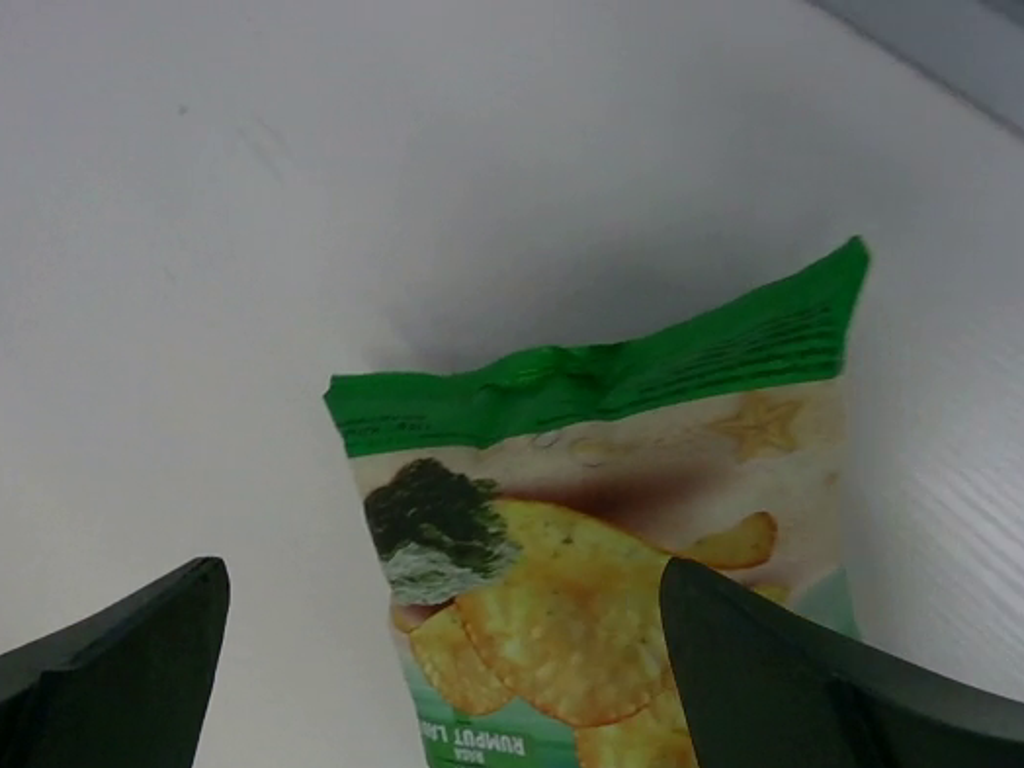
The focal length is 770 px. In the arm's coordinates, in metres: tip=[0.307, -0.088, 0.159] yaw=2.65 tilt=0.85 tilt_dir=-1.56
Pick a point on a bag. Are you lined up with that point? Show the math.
Bag: pixel (534, 483)
Going straight down, the gripper lands at: (565, 513)
Error right in the picture: about -0.010 m
Error up in the picture: about 0.007 m
Picture right, in the arm's axes = (cos(yaw), sin(yaw)) = (cos(2.65), sin(2.65)) = (-0.882, 0.472)
Picture up, in the arm's axes = (-sin(yaw), cos(yaw)) = (-0.472, -0.882)
Move = error right * picture right + error up * picture up = -0.010 * (-0.882, 0.472) + 0.007 * (-0.472, -0.882) = (0.006, -0.011) m
Target = tip + move = (0.307, -0.088) + (0.006, -0.011) = (0.313, -0.099) m
Length of the move = sqrt(0.006^2 + (-0.011)^2) = 0.013 m
Lined up (within 0.02 m)? 0.013 < 0.02, so yes
